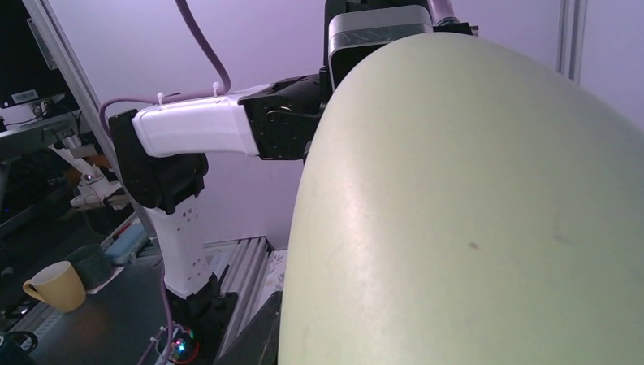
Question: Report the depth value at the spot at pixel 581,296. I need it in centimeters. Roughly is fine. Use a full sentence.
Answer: As far as I can tell, the spot at pixel 581,296 is 5 cm from the camera.

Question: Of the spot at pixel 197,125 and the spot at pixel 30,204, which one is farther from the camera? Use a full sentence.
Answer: Of the spot at pixel 30,204 and the spot at pixel 197,125, the one farther from the camera is the spot at pixel 30,204.

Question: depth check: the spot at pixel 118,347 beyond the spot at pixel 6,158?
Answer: no

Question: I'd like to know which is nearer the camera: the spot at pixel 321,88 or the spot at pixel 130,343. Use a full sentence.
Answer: Between the spot at pixel 321,88 and the spot at pixel 130,343, the one that comes first in depth is the spot at pixel 321,88.

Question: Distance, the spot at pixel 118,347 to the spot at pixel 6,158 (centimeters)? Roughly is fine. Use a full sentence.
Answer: From the spot at pixel 118,347 to the spot at pixel 6,158 it is 60 cm.

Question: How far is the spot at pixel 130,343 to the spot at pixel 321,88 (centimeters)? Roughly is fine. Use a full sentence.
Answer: Measured point to point, the spot at pixel 130,343 and the spot at pixel 321,88 are 70 cm apart.

